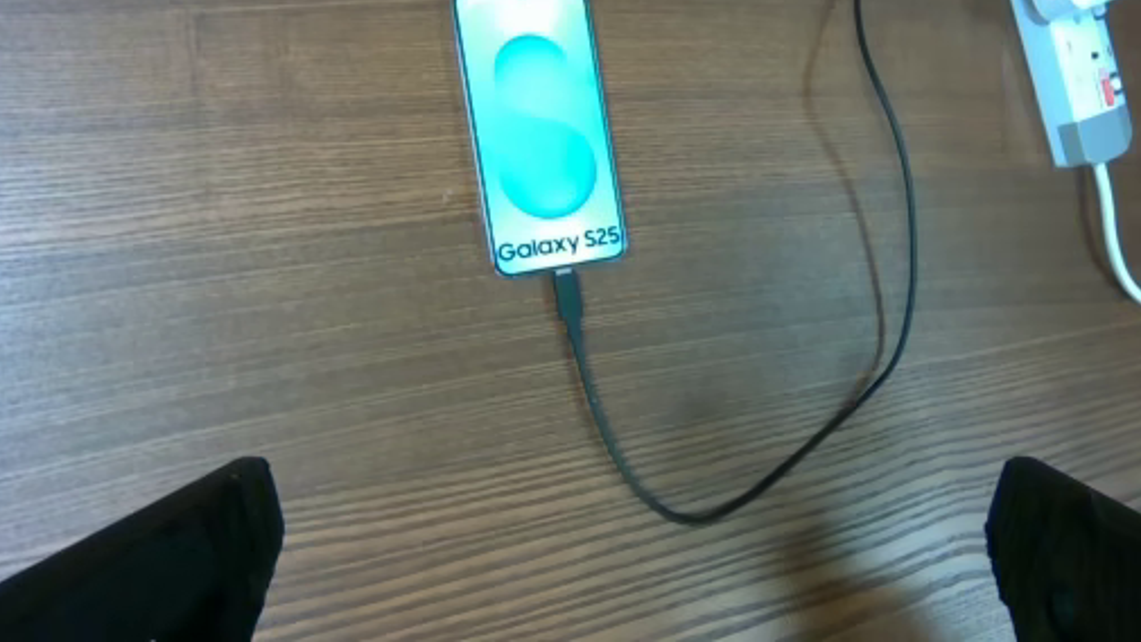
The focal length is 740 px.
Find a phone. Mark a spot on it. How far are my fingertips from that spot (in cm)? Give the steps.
Where the fingertips would meet: at (633, 496), depth ≈ 9.5 cm
Phone: at (520, 23), depth ≈ 37.3 cm
Forward = object depth - fingertip depth = 37.3 - 9.5 = 27.8 cm
Right of the fingertips ≈ -6.0 cm
Down from the fingertips ≈ -14.2 cm
Distance = sqrt(forward^2 + right^2 + down^2) = sqrt(27.8^2 + (-6.0)^2 + (-14.2)^2) = 31.8 cm
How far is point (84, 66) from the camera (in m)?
0.312
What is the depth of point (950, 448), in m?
0.466
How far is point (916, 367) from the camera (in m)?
0.460
